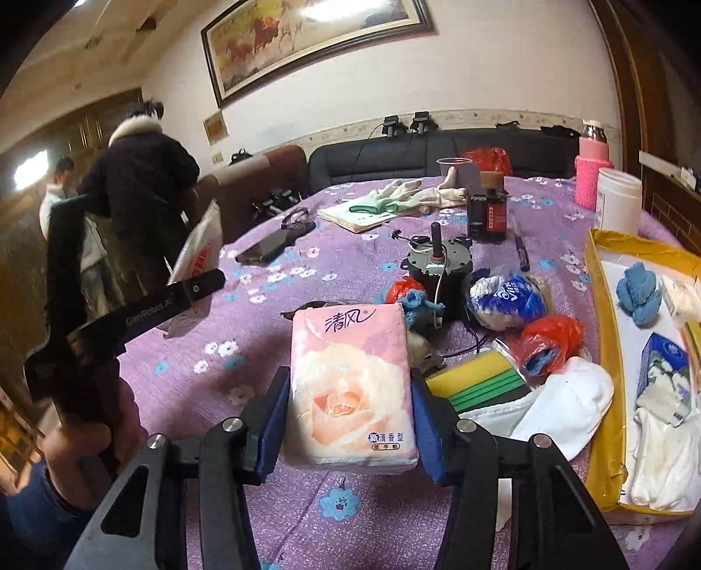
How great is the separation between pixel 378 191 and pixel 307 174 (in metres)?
1.404

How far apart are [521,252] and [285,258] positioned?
0.340 meters

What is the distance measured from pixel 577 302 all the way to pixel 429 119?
1.580 metres

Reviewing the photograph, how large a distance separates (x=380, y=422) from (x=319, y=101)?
2.079 m

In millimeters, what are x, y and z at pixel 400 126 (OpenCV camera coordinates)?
(340, -1102, 1391)

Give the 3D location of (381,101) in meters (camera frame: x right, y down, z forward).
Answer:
(0.229, -1.313, 1.380)

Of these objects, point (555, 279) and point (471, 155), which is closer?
point (555, 279)

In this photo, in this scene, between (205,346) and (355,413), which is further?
(205,346)

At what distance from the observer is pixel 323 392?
0.340ft

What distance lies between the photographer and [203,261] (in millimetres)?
200

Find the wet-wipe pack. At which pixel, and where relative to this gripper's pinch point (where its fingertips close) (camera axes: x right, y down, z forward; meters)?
(198, 258), offset (-0.121, -0.073, 0.064)

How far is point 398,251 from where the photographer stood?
347 mm

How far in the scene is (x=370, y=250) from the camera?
367 millimetres

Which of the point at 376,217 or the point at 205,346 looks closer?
the point at 205,346

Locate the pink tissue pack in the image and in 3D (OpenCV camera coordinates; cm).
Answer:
(351, 385), at (0.2, 3.3, 10.4)

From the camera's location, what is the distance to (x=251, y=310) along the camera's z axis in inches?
12.37

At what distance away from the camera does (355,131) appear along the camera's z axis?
5.195 ft

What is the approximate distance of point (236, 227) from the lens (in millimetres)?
1416

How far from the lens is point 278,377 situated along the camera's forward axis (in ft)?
0.348

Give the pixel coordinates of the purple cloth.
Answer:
(271,363)
